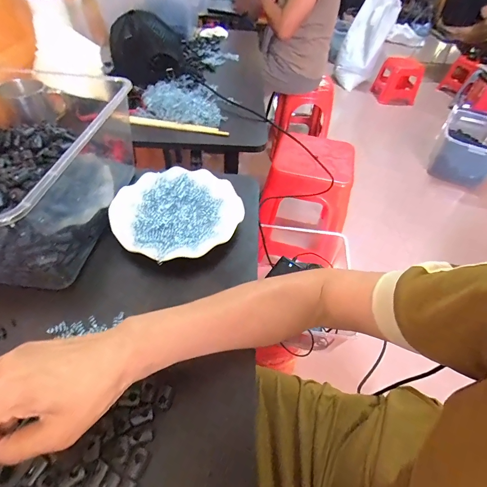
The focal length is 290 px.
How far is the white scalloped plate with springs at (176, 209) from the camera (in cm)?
42.9
